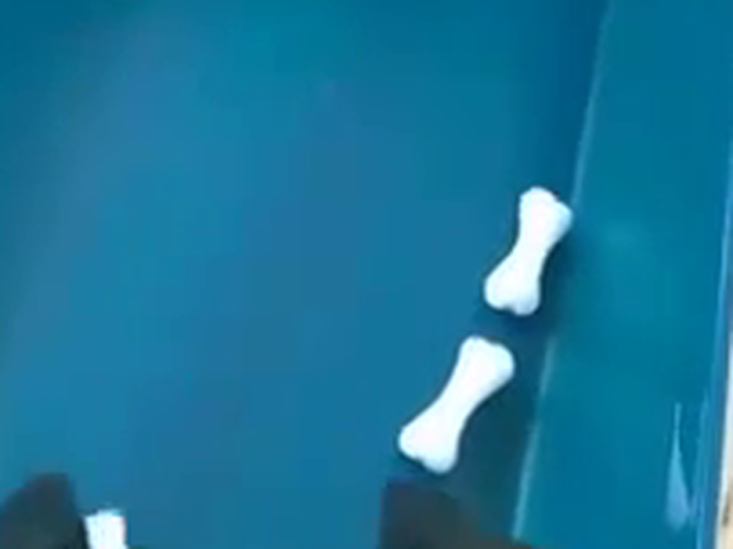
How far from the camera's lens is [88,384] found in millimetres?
202

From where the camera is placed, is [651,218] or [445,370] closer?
[651,218]

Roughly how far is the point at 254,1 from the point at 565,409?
11.2cm

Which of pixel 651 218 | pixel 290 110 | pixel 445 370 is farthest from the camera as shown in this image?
pixel 290 110

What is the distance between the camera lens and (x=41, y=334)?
206 millimetres

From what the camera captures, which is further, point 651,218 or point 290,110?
point 290,110

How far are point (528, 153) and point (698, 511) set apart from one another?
0.119 meters

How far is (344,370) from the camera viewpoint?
0.210 meters

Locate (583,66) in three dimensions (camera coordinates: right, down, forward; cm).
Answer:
(4.2, -4.2, 25.3)

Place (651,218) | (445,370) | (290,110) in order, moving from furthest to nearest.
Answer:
(290,110) > (445,370) > (651,218)

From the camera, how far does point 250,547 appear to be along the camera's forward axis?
0.191 meters

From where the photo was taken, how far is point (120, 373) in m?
0.204

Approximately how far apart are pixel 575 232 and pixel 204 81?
3.13 inches

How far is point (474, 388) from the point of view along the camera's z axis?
0.210 meters

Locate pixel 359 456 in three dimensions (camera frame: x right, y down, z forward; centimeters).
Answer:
(-0.2, 3.1, 20.2)

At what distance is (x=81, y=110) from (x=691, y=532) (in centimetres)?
15.1

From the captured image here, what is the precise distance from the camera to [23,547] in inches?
3.29

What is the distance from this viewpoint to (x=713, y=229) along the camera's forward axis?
16.0 cm

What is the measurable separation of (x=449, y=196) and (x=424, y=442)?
5.3 cm

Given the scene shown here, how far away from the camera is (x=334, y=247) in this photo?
0.224m

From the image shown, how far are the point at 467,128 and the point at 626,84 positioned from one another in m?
0.030

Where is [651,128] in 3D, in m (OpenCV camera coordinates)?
(0.046, -0.024, 0.208)
